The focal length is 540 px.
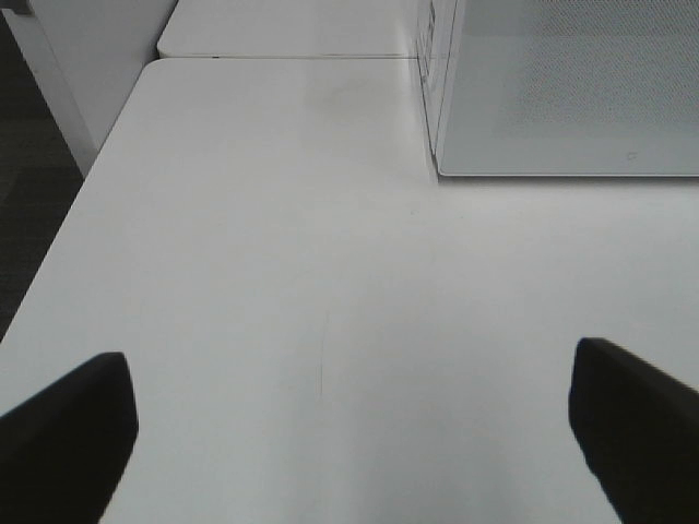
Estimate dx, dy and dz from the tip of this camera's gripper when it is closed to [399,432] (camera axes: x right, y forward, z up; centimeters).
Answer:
(3.6, 25.1, -10.2)

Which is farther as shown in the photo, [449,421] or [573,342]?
[573,342]

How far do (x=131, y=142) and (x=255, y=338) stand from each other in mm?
301

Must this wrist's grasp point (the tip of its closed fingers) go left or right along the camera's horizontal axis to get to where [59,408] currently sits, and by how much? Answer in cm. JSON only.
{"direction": "left", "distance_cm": 4.9}

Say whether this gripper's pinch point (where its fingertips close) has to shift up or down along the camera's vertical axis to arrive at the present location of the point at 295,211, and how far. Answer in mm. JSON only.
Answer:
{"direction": "up", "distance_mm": 58}

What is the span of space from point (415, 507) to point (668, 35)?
0.394m

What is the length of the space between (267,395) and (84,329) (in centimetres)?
16.1

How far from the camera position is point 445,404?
38.6 centimetres

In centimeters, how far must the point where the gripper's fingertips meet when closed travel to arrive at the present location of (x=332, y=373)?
29.0

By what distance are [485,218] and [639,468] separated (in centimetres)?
42.9

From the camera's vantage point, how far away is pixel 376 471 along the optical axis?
355 millimetres

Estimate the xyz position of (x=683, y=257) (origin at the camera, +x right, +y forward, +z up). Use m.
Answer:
(0.296, 0.481, -0.017)

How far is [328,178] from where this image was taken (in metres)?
0.555

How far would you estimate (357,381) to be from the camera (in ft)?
1.307

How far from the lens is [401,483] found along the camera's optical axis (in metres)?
0.350

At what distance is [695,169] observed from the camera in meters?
0.526

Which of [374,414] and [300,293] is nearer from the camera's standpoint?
[374,414]

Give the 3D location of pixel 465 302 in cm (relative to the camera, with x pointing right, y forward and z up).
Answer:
(9.8, 44.7, -5.4)

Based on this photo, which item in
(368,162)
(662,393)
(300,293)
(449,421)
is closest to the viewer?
(662,393)

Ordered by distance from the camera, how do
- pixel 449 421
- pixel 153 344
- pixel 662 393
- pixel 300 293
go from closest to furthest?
pixel 662 393 → pixel 449 421 → pixel 153 344 → pixel 300 293

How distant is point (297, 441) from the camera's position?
36.8 cm

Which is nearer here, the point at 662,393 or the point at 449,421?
the point at 662,393

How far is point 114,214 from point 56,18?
7.37 inches

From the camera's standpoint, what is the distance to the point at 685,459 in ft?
0.275

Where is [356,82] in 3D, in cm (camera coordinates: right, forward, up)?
(1.1, 67.8, 19.6)

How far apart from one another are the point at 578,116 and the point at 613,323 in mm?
183

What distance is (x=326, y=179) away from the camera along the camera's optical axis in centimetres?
55.4
